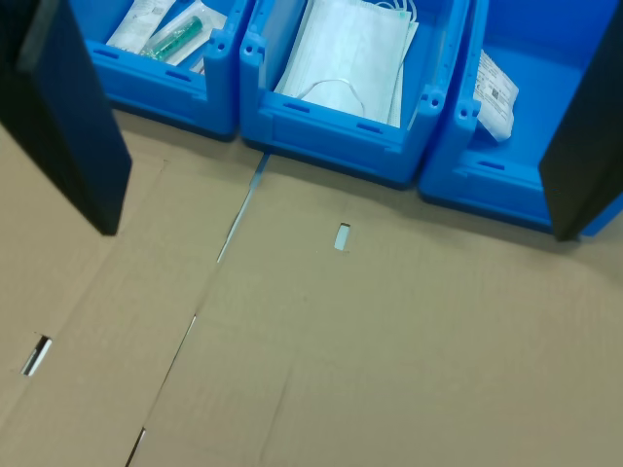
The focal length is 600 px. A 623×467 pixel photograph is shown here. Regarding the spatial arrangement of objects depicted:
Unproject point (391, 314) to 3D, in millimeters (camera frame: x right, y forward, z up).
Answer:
(56, 436, -60)

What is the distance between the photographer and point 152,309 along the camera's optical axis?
410mm

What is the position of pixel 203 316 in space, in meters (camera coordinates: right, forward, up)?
(-0.075, 0.412, -0.058)

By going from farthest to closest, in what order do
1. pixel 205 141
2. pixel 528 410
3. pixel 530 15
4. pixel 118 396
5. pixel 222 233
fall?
1. pixel 530 15
2. pixel 205 141
3. pixel 222 233
4. pixel 528 410
5. pixel 118 396

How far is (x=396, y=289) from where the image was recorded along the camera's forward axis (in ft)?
1.48

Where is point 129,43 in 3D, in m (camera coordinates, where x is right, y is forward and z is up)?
(-0.163, 0.536, 0.167)

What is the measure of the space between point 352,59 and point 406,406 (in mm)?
318

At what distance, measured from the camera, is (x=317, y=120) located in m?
0.47

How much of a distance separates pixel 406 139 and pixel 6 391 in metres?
0.31

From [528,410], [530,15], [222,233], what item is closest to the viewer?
[528,410]

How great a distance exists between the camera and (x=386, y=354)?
1.363 ft

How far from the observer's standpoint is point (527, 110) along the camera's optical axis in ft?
1.87

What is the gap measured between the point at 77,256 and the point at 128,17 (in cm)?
24.8

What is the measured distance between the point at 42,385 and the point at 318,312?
0.18 meters

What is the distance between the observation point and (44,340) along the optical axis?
38.6cm

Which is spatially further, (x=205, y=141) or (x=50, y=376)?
(x=205, y=141)

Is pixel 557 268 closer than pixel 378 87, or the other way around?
pixel 557 268

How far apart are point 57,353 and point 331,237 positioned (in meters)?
0.21

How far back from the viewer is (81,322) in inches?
15.60

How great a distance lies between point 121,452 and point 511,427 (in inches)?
9.64

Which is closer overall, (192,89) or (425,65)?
(192,89)

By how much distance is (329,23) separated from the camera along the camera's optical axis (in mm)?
577

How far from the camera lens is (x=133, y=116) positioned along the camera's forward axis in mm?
520
